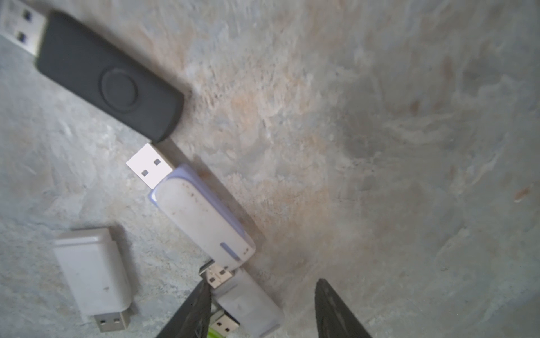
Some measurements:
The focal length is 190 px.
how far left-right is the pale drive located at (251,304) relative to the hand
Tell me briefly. About 6 millimeters to the left.
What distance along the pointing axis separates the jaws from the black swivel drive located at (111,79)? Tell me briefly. Approximately 6 millimeters.
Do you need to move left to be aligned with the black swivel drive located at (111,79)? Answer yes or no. yes
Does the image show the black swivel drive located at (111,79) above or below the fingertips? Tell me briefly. In the image, the black swivel drive located at (111,79) is above the fingertips.
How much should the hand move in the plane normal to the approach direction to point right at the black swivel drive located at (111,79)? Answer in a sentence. Move 50 millimeters to the left and 87 millimeters up.
